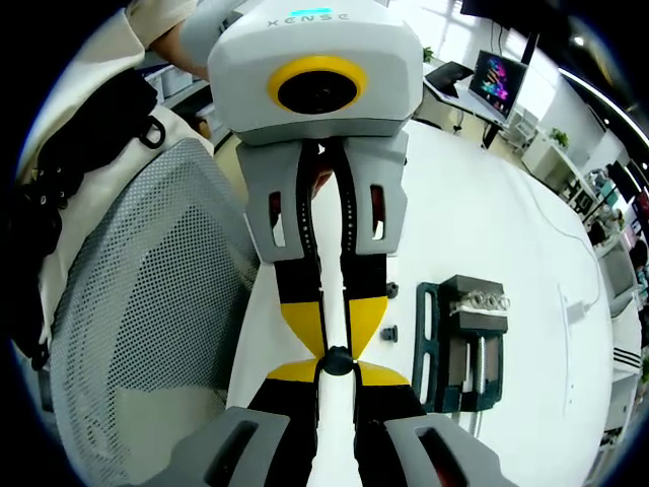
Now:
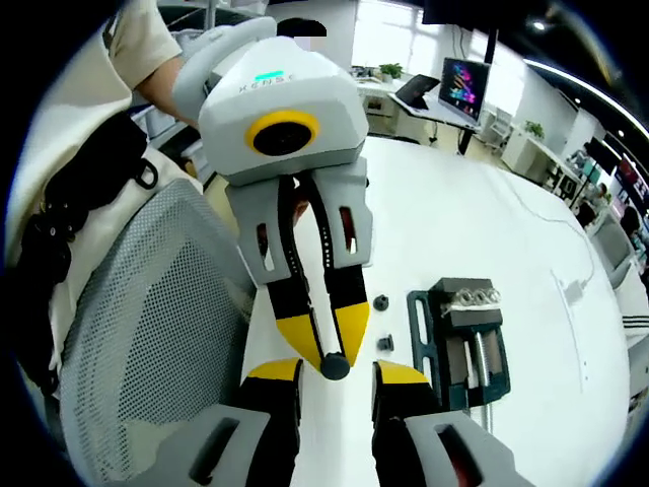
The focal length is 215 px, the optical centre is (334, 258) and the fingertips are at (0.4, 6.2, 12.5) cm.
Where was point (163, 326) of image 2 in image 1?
[160, 293]
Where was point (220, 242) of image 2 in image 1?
[227, 208]
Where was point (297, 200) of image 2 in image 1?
[319, 168]
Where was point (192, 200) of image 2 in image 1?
[200, 161]
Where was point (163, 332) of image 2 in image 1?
[160, 299]
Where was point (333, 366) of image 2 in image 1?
[336, 362]
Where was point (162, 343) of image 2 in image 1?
[158, 311]
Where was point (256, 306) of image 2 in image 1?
[259, 277]
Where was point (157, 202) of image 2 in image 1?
[162, 162]
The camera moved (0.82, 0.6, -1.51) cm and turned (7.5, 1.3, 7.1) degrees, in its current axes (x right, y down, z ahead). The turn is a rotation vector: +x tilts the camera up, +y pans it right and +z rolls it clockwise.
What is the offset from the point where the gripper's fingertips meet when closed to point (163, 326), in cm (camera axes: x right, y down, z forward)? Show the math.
Match in image 1: (160, 293)
Lens distortion: too large to triangulate
Depth: about 15.0 cm
Right of the camera: about -16.3 cm
Down from the camera: about 6.5 cm
From the fingertips = (right, down, depth) - fingertips = (-16.3, 6.5, 15.0) - (0.4, 6.2, 12.5) = (-16.7, 0.3, 2.5) cm
Would closing now pinch that exact spot? no
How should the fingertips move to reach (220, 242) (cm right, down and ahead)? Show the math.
Match in image 1: (227, 208)
Lens distortion: too large to triangulate
Depth: about 22.2 cm
Right of the camera: about -13.1 cm
Down from the camera: about -1.8 cm
From the fingertips = (right, down, depth) - fingertips = (-13.1, -1.8, 22.2) - (0.4, 6.2, 12.5) = (-13.5, -8.0, 9.7) cm
Would closing now pinch that exact spot? no
